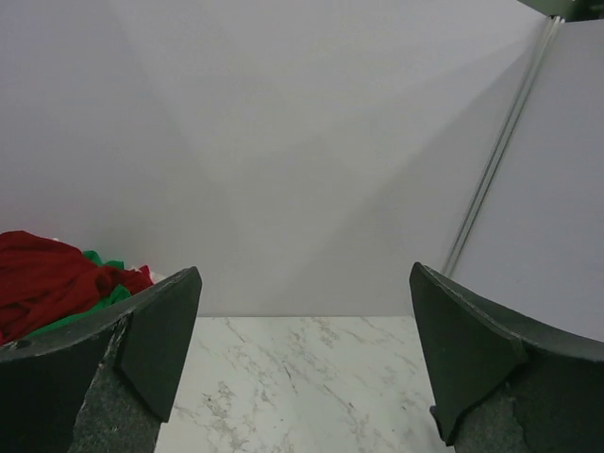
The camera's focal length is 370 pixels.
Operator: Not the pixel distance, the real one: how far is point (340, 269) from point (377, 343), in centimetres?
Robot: They're about 23.1 centimetres apart.
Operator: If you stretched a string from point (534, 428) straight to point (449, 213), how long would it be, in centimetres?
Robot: The distance is about 110.6 centimetres.
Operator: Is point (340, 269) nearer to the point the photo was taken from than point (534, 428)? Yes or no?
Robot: no
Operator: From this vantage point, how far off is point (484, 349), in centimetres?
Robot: About 8.7 centimetres from the camera.
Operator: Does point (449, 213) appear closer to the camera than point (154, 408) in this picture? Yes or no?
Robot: no
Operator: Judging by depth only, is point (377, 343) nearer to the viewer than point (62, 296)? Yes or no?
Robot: no
